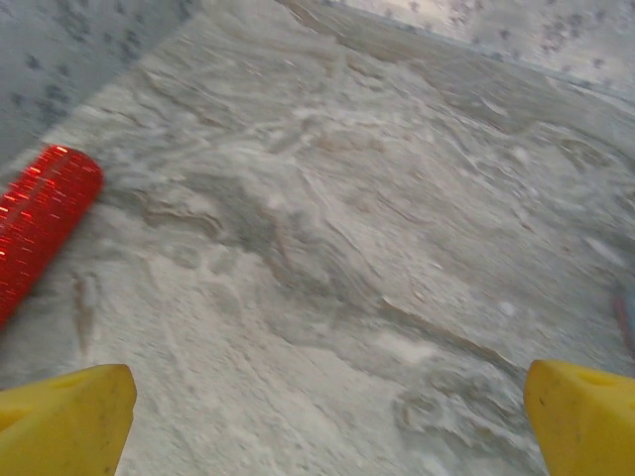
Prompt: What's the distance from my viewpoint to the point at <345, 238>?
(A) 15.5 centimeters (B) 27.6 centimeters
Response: (B)

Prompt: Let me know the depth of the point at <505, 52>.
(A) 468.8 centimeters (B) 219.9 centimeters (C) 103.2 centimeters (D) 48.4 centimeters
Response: (D)

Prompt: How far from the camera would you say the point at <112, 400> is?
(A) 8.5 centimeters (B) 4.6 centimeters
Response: (A)

